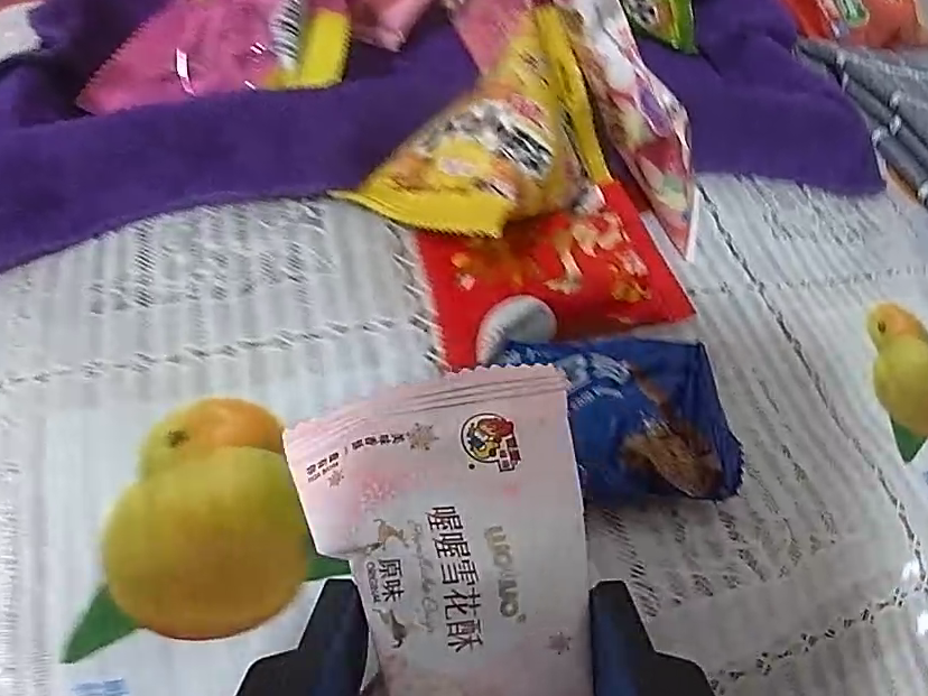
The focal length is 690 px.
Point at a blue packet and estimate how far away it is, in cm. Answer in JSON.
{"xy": [638, 430], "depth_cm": 16.7}
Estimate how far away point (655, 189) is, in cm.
21.5
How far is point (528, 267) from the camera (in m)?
0.188
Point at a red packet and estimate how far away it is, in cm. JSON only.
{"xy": [557, 272], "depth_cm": 18.7}
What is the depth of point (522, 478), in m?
0.117
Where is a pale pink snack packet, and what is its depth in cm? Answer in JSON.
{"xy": [458, 532], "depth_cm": 10.9}
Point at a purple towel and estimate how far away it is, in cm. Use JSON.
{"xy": [173, 160], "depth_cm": 18.6}
